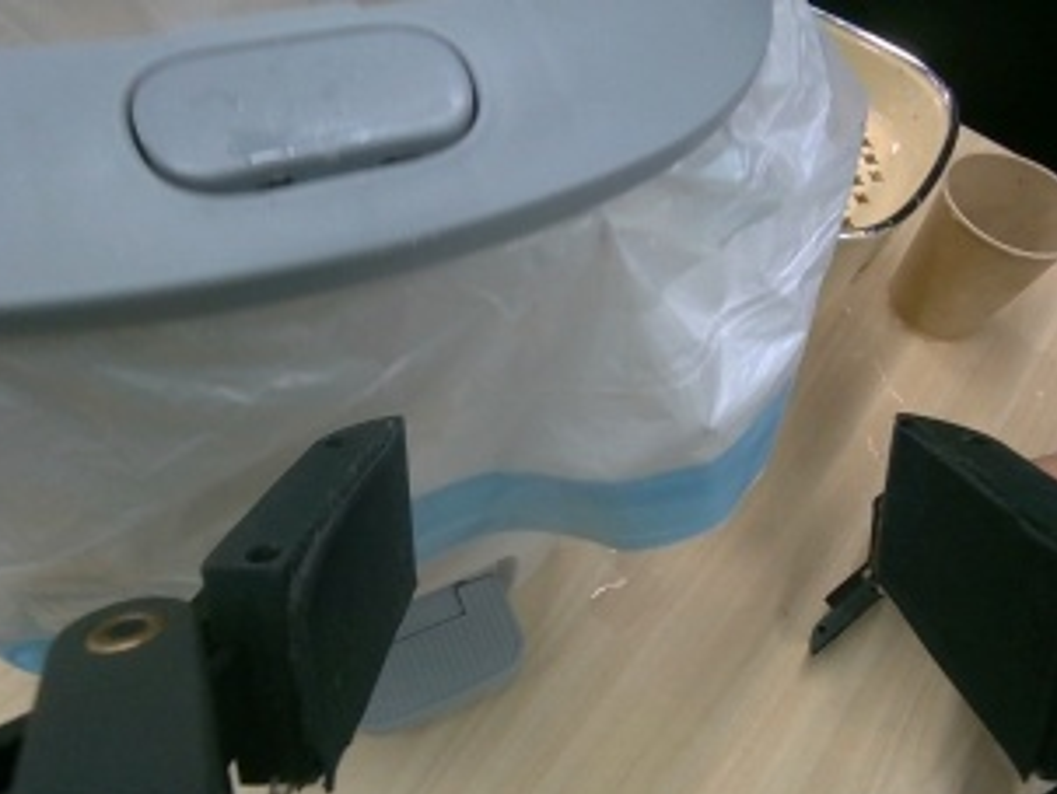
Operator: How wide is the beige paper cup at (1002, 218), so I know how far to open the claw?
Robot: approx. 57 millimetres
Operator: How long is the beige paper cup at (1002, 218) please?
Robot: approx. 95 millimetres
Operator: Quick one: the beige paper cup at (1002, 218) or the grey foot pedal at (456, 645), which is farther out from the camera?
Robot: the beige paper cup
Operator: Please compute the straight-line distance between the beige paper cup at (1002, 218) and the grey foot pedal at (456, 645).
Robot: approx. 355 millimetres
